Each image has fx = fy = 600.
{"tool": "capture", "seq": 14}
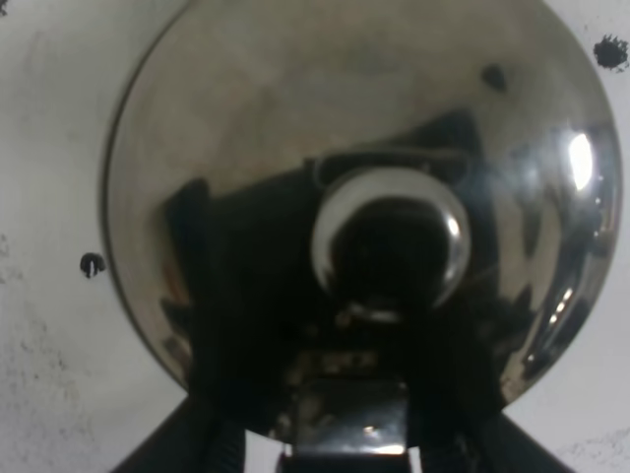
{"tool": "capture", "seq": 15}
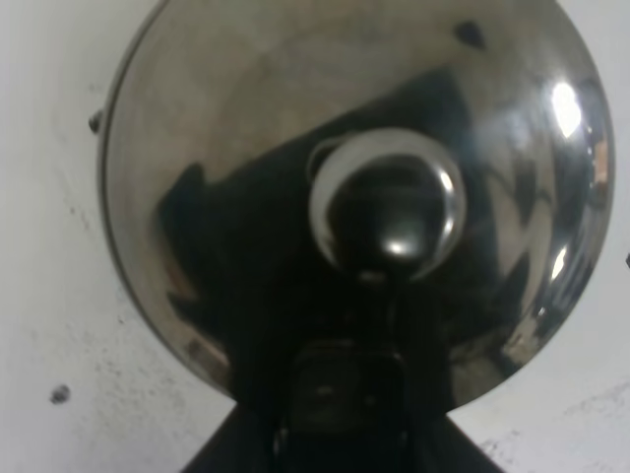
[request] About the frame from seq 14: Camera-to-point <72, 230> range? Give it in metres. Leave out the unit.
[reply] 0.180
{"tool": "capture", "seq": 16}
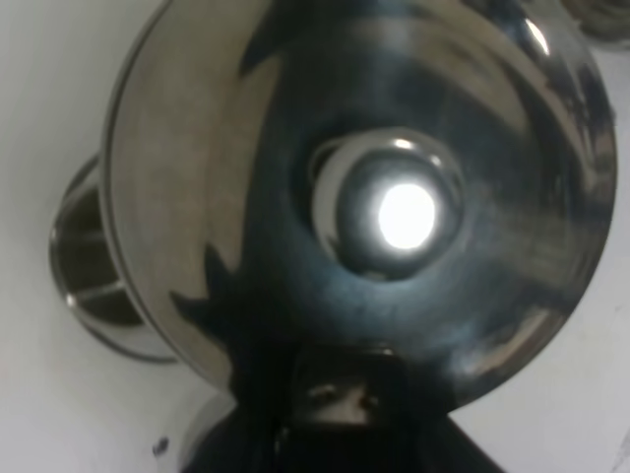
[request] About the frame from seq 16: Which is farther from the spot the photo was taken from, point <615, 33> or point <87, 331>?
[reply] point <87, 331>
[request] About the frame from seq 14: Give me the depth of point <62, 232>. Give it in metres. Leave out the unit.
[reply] 0.180
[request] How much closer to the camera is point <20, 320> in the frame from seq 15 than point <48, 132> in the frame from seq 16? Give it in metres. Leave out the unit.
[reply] 0.045
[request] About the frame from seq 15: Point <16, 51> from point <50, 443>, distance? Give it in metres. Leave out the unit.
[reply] 0.157
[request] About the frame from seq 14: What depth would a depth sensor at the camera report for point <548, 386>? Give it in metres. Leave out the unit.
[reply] 0.199
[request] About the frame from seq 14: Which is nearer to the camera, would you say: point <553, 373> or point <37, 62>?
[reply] point <37, 62>
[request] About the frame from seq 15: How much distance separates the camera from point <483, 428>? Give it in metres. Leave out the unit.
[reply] 0.247
